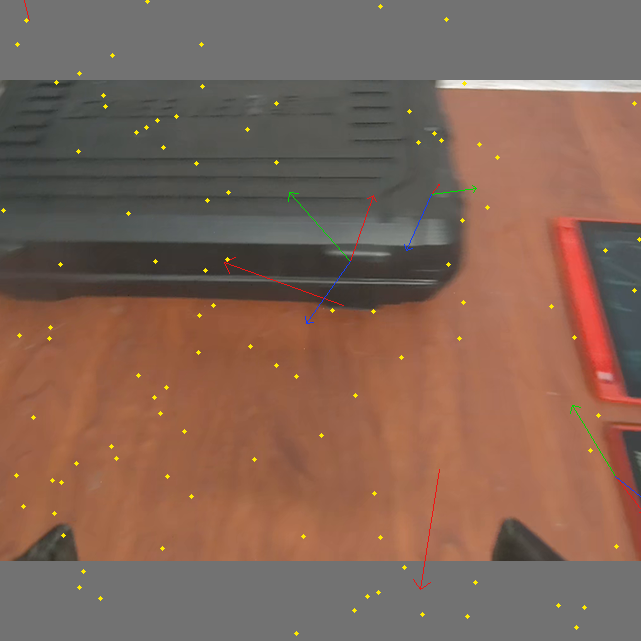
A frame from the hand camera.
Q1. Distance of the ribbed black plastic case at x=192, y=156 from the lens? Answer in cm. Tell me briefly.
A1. 29.4 cm or so.

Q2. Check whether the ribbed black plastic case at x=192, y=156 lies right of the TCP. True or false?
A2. False.

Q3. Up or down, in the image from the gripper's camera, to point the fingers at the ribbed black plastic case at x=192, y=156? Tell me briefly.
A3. Up, as the camera sees it.

